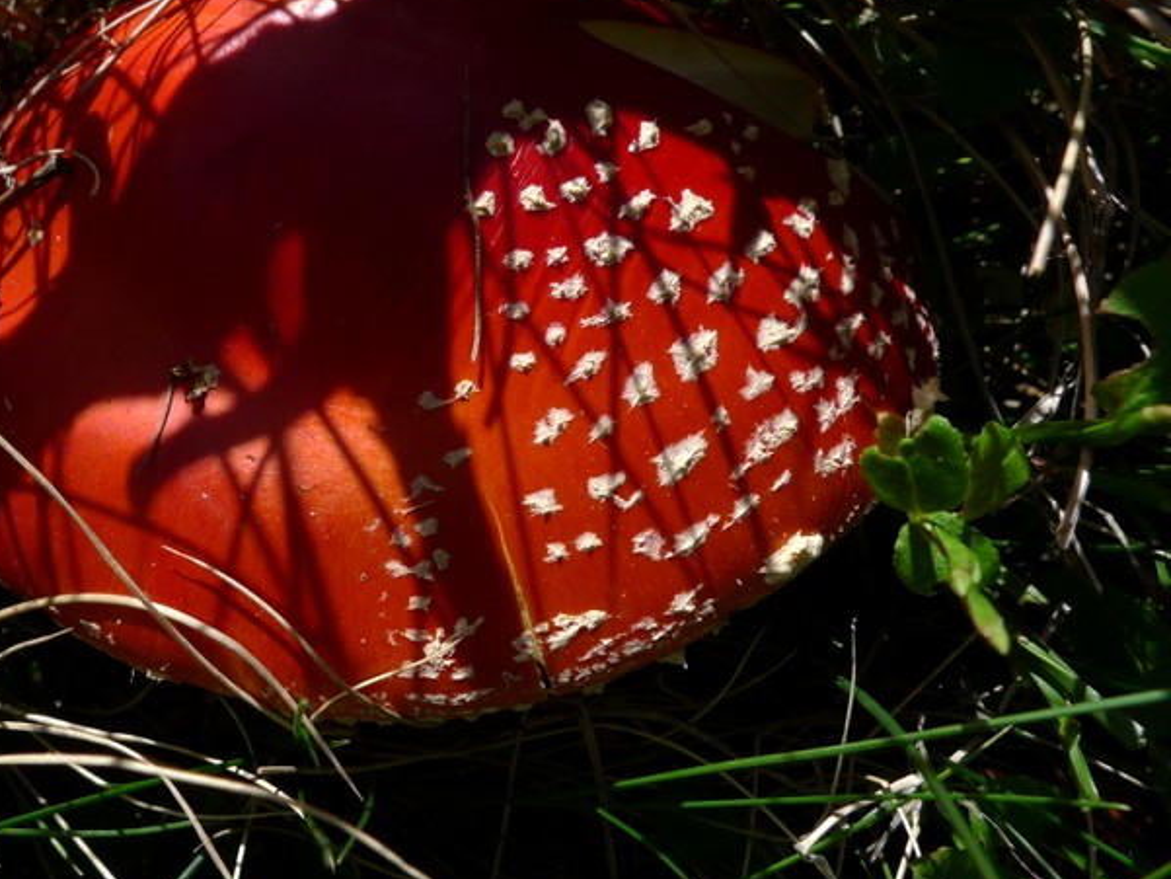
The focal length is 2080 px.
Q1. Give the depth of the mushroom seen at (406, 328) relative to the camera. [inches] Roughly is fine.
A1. ~11 inches

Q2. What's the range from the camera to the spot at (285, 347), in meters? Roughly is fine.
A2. ~0.28 meters

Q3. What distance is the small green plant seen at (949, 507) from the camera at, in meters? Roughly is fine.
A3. ~0.28 meters

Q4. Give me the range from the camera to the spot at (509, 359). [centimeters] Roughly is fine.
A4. ~28 centimeters

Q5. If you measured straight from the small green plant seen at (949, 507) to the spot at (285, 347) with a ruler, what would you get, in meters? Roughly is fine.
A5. ~0.09 meters

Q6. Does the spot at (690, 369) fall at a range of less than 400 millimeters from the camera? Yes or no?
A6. Yes

